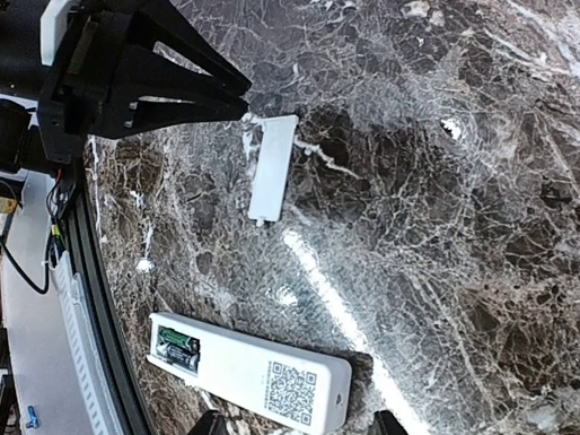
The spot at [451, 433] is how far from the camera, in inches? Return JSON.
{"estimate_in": 5.3}
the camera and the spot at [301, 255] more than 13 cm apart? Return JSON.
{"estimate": true}
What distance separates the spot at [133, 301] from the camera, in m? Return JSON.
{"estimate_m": 0.304}
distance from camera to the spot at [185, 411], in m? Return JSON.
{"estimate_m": 0.241}
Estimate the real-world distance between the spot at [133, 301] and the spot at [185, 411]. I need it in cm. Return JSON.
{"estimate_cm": 10.8}
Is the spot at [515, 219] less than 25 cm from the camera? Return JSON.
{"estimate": true}
